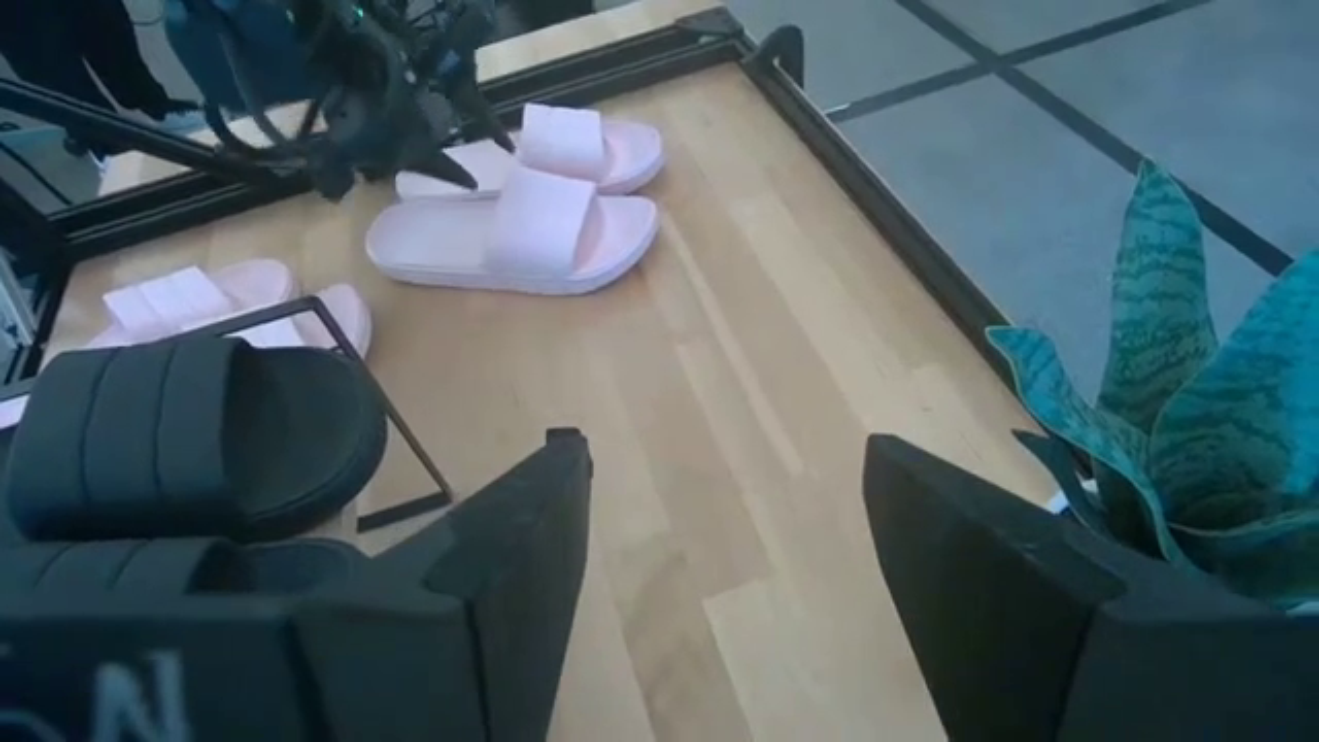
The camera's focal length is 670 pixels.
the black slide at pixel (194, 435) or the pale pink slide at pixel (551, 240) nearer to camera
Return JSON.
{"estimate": "black slide"}
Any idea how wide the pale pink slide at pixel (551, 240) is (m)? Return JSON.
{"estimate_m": 0.10}
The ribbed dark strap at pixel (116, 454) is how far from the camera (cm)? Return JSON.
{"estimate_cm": 24}
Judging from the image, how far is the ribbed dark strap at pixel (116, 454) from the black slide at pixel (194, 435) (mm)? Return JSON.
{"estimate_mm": 25}
